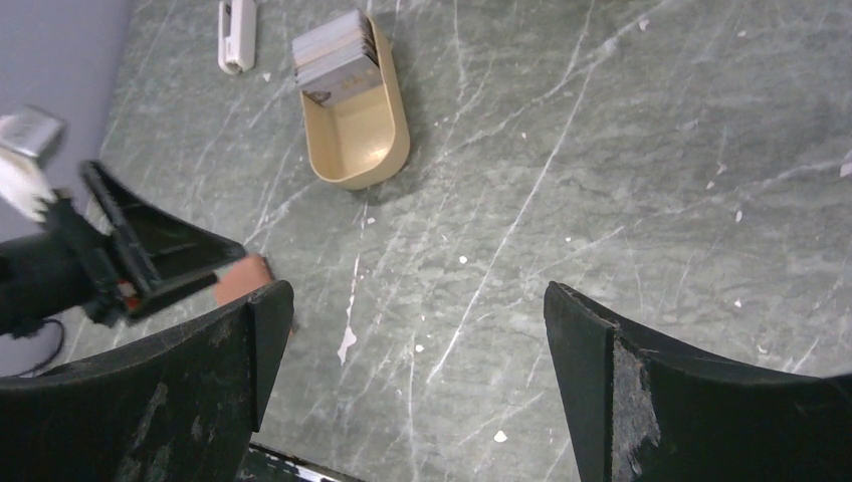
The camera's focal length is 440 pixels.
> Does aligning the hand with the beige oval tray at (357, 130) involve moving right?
no
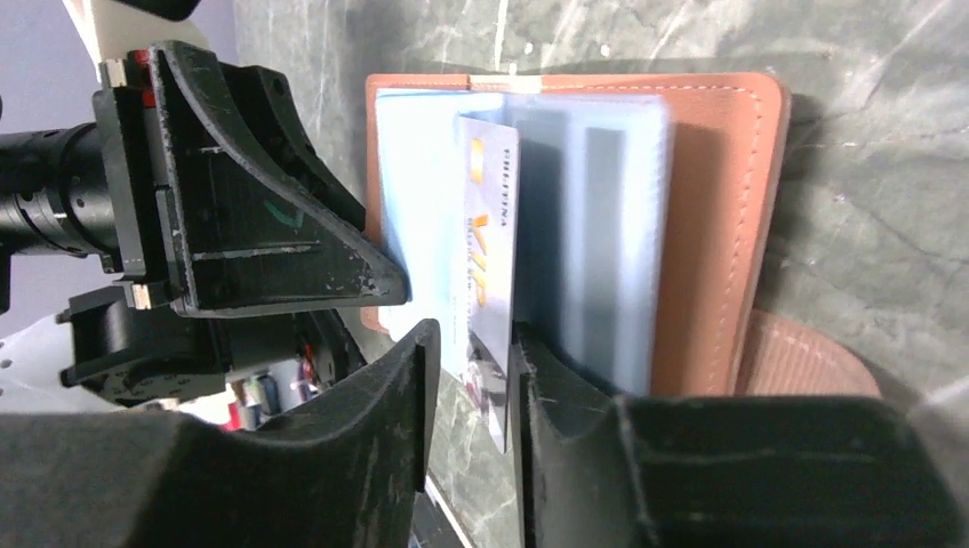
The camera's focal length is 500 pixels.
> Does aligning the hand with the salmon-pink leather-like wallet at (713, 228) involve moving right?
yes
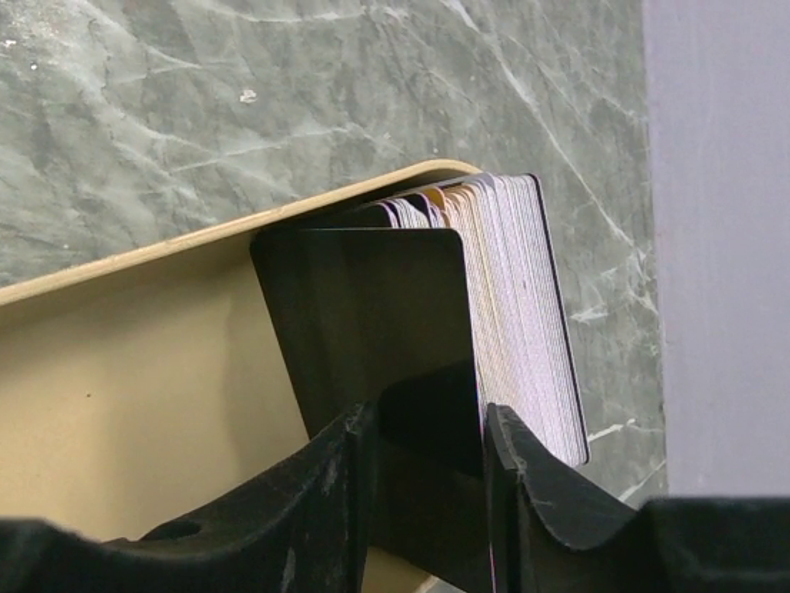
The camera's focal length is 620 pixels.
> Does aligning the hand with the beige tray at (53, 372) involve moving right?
no
